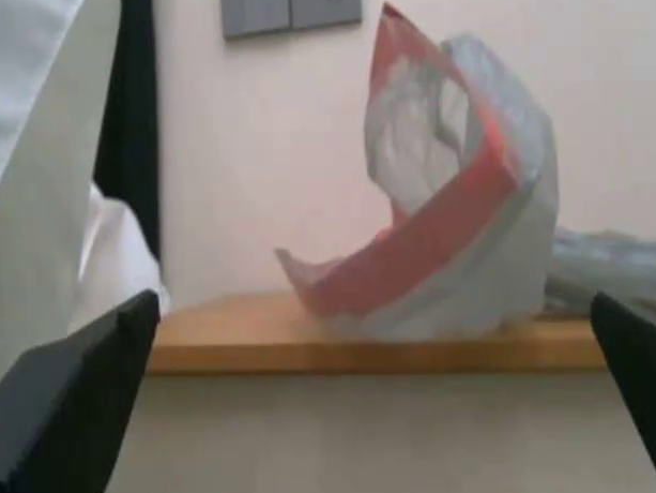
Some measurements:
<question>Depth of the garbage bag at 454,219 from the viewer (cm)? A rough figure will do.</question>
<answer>22</answer>
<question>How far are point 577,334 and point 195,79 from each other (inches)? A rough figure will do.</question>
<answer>21</answer>
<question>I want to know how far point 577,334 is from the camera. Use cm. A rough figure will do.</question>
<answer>28</answer>
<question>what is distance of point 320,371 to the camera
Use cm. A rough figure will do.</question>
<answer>30</answer>
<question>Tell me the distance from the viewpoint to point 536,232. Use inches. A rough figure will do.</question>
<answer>9</answer>
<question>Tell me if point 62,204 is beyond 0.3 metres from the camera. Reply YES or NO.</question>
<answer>NO.</answer>
